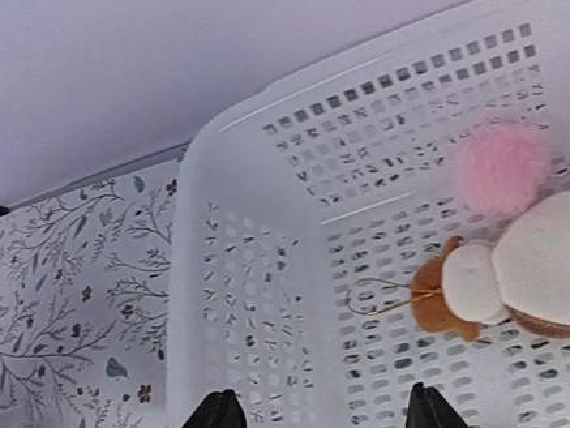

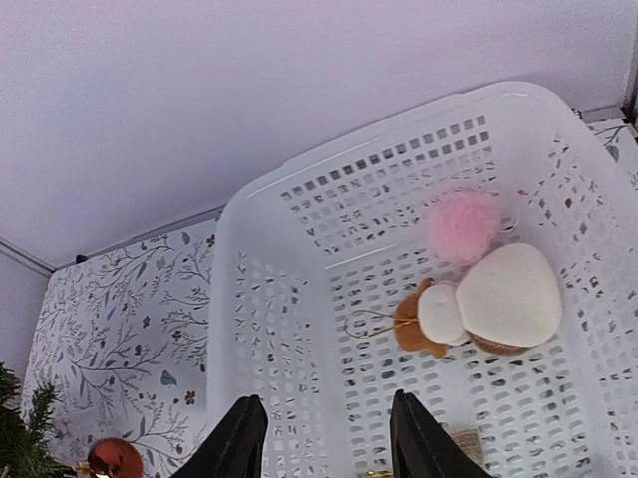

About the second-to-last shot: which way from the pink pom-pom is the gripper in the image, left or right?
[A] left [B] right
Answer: [A] left
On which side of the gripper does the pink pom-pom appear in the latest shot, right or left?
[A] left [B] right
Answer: [B] right
